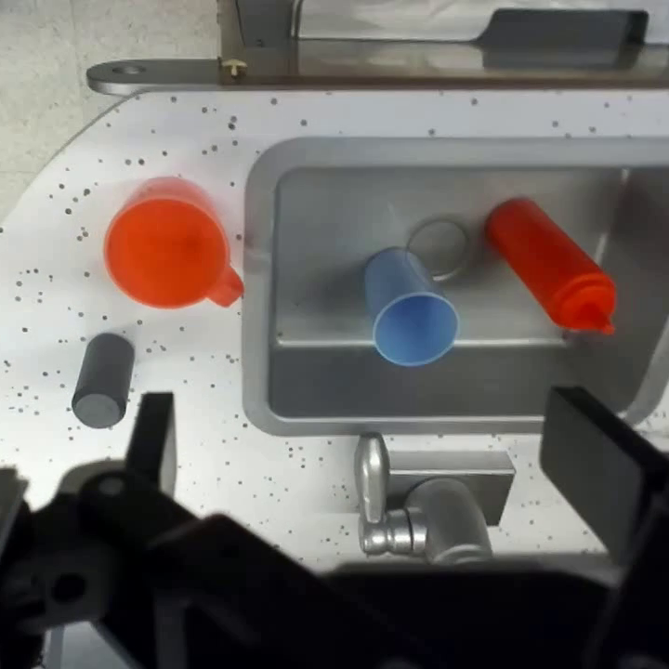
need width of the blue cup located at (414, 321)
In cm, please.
It's about 4.4 cm across.

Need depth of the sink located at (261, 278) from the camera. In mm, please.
Somewhere near 362 mm.

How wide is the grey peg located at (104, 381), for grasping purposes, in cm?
That'd be about 2.6 cm.

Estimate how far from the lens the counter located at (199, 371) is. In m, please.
It's roughly 0.399 m from the lens.

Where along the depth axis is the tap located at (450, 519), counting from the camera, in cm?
40.1 cm, roughly.

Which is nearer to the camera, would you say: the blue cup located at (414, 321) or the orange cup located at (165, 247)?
It looks like the orange cup is nearer.

